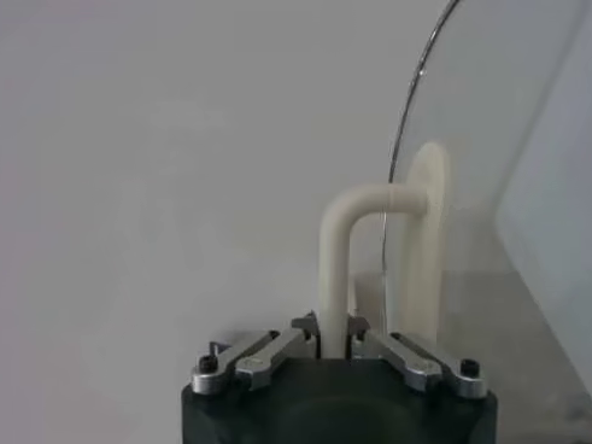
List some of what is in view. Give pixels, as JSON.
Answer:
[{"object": "handle", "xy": [341, 243]}]

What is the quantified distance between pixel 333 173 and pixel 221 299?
0.350 meters

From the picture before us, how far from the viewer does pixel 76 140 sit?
0.601 metres

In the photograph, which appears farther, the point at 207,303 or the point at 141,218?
the point at 207,303

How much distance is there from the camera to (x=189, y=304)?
78.7cm

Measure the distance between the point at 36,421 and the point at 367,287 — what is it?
2.975 feet

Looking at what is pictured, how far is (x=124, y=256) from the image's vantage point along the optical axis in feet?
2.402

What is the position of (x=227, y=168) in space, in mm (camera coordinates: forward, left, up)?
(600, 102, 80)

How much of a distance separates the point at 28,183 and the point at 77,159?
0.373 ft

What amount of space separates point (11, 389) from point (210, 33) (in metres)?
0.953

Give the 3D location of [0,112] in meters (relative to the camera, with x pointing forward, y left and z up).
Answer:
(0.599, 0.433, 0.160)

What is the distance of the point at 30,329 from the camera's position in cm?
84.9

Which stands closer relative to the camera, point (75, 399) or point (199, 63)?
point (199, 63)

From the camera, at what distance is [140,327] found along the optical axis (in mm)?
820

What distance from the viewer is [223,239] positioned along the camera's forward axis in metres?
0.682

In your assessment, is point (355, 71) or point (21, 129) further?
point (21, 129)

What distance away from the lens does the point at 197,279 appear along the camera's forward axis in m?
0.746

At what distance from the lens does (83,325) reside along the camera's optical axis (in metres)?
0.830
